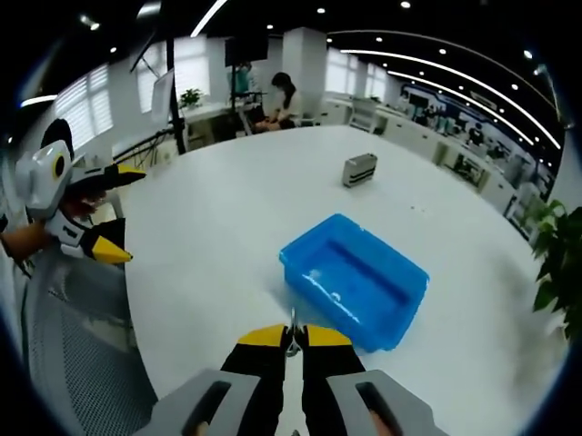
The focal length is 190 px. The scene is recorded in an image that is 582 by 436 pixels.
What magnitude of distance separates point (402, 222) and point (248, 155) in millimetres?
478

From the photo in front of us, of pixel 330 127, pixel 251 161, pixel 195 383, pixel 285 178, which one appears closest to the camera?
pixel 195 383

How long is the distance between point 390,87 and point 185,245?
6663 millimetres

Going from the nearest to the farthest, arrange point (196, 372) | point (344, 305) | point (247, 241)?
point (196, 372) < point (344, 305) < point (247, 241)

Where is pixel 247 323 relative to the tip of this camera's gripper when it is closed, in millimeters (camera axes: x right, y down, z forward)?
(-59, 49, 83)

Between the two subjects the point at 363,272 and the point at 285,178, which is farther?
the point at 285,178

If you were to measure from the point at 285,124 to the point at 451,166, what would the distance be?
347.1 cm

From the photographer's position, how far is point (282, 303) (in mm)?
232

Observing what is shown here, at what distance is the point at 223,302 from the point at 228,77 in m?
1.916

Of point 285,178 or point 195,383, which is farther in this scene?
point 285,178

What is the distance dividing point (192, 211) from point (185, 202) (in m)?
0.047

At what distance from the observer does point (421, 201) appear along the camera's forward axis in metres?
0.436

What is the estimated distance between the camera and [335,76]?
143.05 inches

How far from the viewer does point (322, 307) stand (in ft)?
0.693

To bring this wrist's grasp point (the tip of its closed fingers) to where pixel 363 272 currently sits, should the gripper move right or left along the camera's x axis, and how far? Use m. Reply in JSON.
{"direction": "right", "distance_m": 0.100}

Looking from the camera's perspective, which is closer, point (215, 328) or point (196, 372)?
point (196, 372)

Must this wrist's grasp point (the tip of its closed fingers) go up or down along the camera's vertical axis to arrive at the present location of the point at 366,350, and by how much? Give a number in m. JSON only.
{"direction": "down", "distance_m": 0.078}

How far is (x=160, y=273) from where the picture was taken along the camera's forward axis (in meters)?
0.243

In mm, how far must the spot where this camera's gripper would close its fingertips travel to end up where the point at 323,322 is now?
108

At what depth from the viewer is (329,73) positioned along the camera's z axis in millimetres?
3474

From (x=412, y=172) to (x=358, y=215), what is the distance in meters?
0.414

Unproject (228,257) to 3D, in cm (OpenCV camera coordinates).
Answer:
(-9.8, 3.9, 28.0)

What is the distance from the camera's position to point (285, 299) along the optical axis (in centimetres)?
23.7

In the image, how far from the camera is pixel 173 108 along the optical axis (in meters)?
0.597

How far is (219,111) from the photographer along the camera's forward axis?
5.165ft

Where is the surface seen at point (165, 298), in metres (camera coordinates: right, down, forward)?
(-0.179, 0.094, 0.217)

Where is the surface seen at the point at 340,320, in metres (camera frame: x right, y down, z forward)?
(0.052, 0.098, 0.193)
